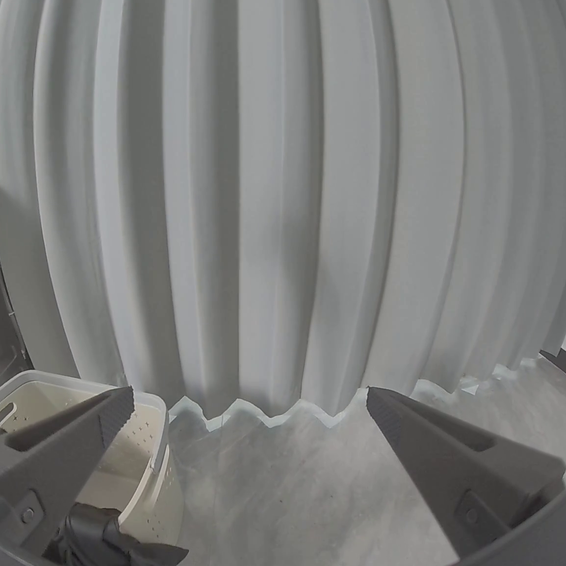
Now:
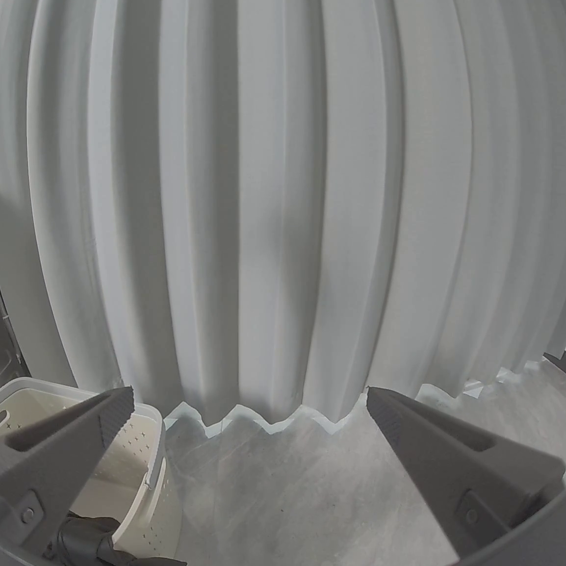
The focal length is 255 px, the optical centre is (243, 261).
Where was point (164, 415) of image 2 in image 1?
[167, 407]
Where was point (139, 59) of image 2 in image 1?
[143, 64]
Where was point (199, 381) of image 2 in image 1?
[201, 376]
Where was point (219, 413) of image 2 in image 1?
[220, 407]
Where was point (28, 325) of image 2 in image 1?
[34, 322]
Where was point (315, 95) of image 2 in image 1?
[312, 101]
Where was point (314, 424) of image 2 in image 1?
[313, 418]
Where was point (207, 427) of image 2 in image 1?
[208, 421]
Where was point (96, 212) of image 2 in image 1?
[102, 211]
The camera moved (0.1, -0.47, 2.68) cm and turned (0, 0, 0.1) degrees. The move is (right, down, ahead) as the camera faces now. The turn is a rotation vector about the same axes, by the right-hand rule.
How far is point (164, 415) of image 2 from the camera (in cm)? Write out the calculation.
Match in image 1: (167, 407)
Lens distortion: too large to triangulate
Estimated depth: about 72.2 cm
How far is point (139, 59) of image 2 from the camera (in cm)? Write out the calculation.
Match in image 1: (143, 64)
Lens distortion: too large to triangulate
Estimated depth: about 45.6 cm
